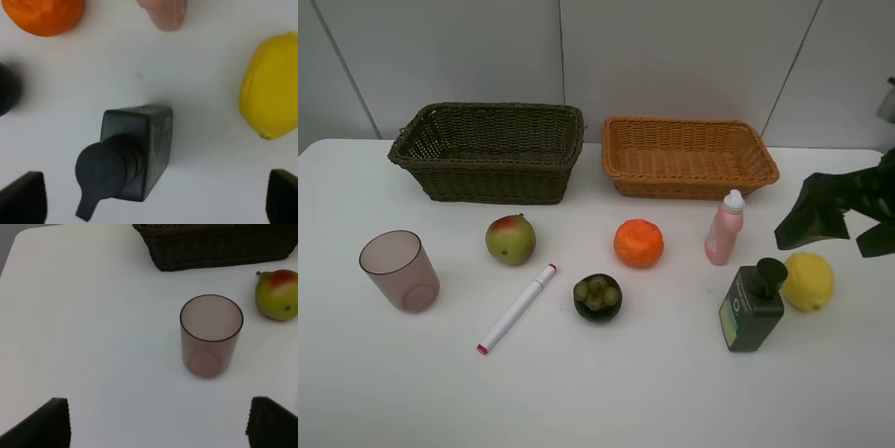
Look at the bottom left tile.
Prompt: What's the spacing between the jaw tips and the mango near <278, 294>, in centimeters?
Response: 29.0 cm

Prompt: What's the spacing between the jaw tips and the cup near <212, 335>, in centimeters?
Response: 22.9 cm

